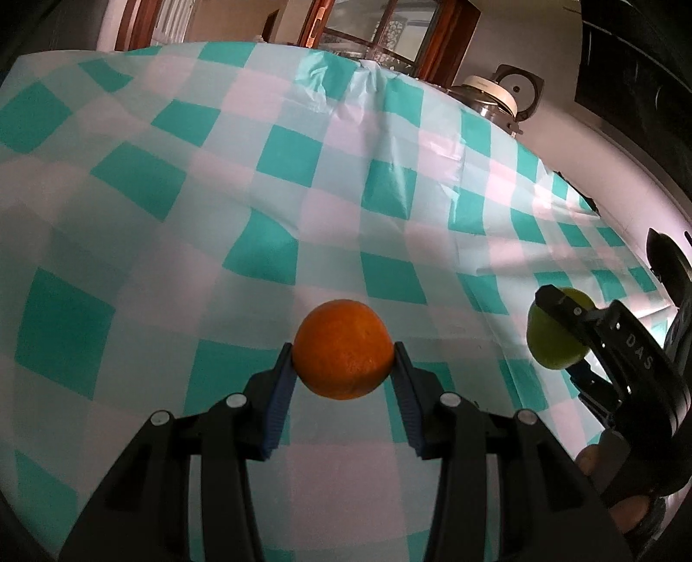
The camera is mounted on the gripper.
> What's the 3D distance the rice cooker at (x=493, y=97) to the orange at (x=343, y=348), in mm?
1020 millimeters.
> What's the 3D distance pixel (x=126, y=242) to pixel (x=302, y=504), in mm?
157 millimeters.
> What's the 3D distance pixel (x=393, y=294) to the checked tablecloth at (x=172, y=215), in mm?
172 millimeters.
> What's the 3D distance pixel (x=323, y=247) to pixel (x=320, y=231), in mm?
19 millimeters.
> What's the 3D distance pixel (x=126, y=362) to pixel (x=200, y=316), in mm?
55 millimeters.
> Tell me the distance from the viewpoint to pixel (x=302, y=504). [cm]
9.0 centimeters.
